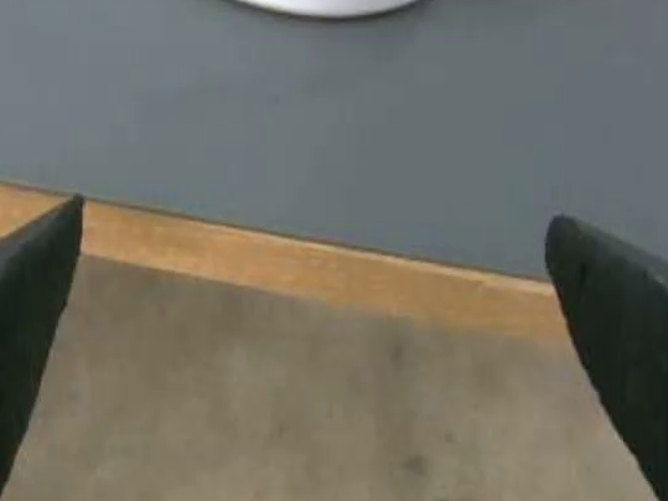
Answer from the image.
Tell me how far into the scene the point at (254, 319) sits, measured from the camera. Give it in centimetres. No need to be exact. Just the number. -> 106
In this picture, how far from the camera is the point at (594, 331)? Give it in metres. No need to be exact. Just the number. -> 0.12
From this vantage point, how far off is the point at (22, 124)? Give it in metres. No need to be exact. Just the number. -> 0.19
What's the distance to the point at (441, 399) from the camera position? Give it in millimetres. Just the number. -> 1070
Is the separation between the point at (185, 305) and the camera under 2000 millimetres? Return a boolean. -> True
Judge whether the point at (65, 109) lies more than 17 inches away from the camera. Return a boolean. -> False
